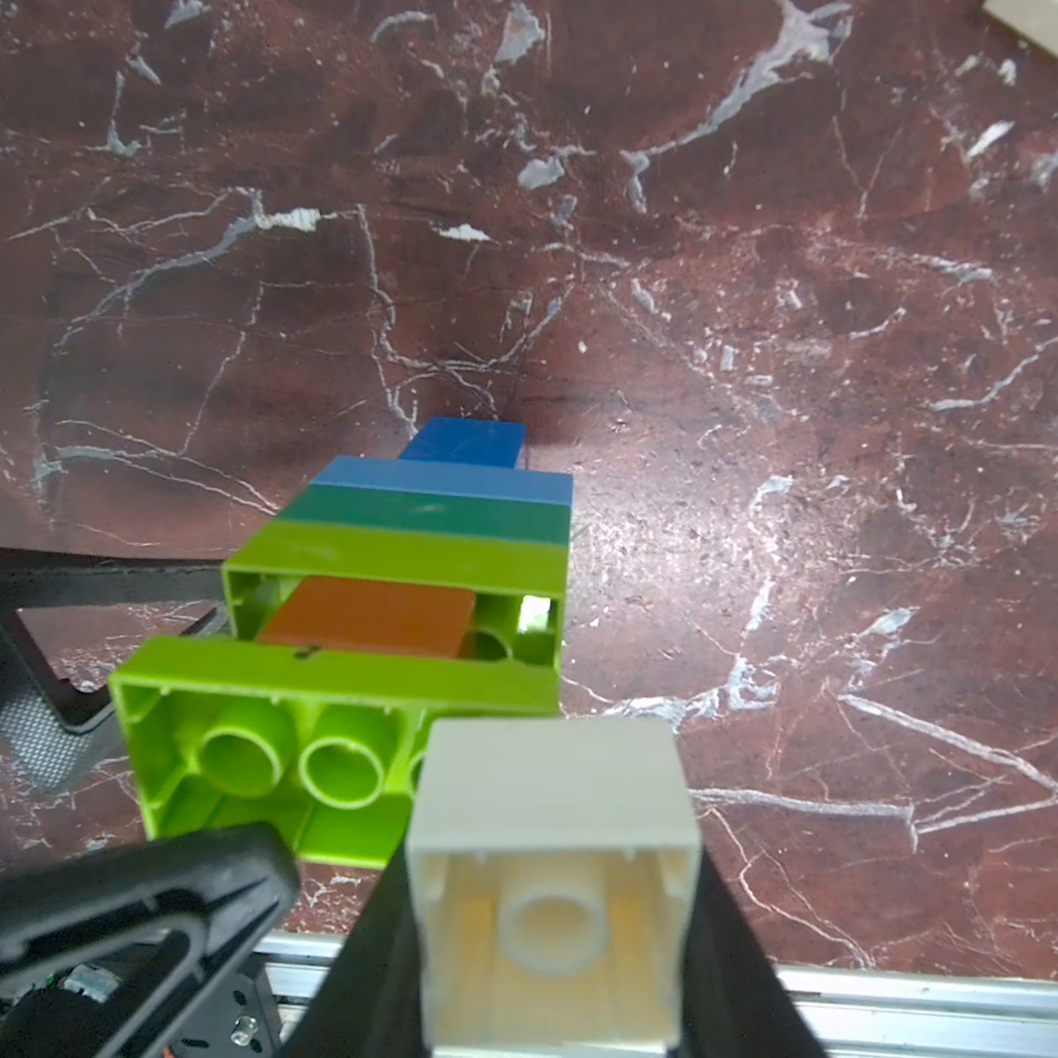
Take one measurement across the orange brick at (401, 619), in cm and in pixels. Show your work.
Physical size ≈ 3.2 cm
Edges: (281, 609), (469, 625)
Size in the image = √((469 - 281)² + (625 - 609)²) = 189 px
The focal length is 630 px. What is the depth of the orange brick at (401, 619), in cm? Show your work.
Distance = focal length · physical size / size in the image = 630 · 3.2 / 189 = 10.7 cm
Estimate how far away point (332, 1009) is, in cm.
6.2
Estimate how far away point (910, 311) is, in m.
0.182
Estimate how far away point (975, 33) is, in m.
0.158
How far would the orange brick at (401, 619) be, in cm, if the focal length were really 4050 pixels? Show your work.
Distance = focal length · physical size / size in the image = 4050 · 3.2 / 189 = 68.6 cm
